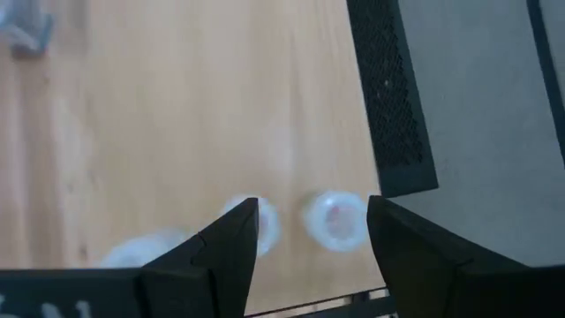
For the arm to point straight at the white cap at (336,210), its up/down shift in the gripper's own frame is 2.2 inches down.
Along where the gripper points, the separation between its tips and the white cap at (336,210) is 3.7 inches.
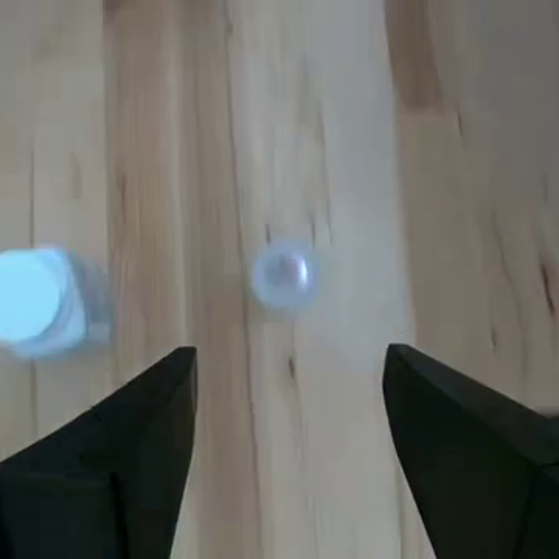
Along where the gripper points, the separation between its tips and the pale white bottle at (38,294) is 3.9 inches.
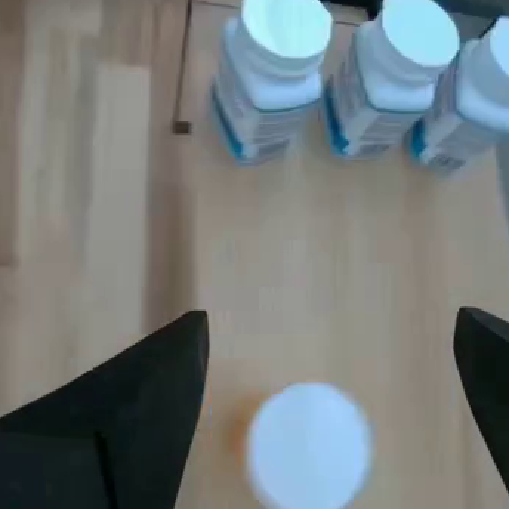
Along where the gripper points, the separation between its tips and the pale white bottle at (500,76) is 5.7 inches.
